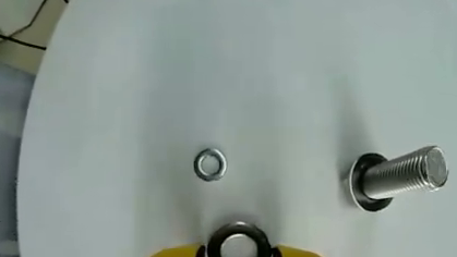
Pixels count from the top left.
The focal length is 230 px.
If a spotlight crossed the photo starting at the left edge, would it light the large upright bolt seen at (398, 178) before or after lighting the centre?
A: before B: after
B
Seen from the camera, in which direction would pushing the large upright bolt seen at (398, 178) sideways first bring it nearer to the small washer seen at (209, 162): left or right?
A: left B: right
A
